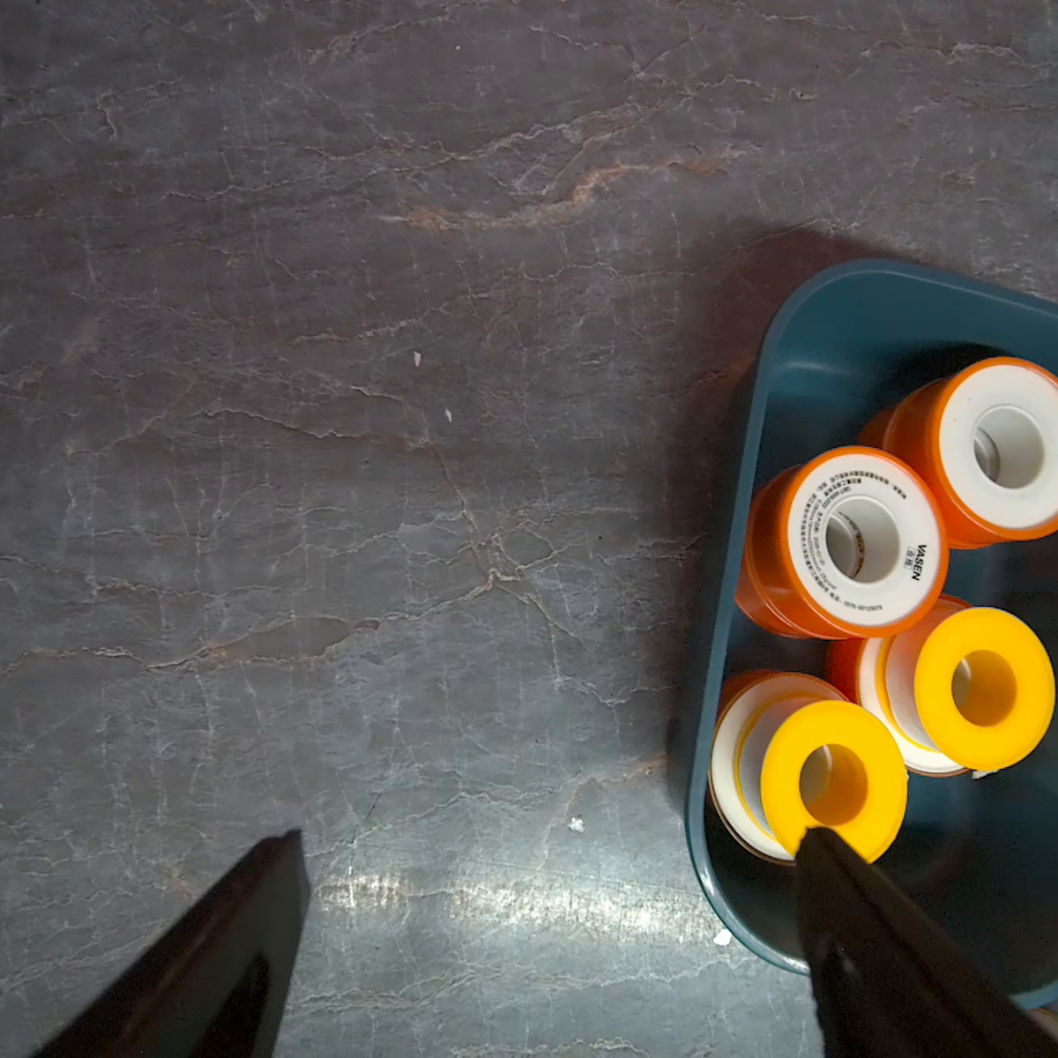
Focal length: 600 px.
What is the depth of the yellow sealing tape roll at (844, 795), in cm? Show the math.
True size ≈ 5.7 cm
Opposite edges: (763, 772), (907, 785)
Size in pixels = √((907 − 763)² + (785 − 772)²) = 145 px
Distance = focal length × true size ÷ size in pixels = 600 × 5.7 ÷ 145 = 23.6 cm
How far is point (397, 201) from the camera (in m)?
0.285
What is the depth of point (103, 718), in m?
0.253
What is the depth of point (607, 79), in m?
0.300
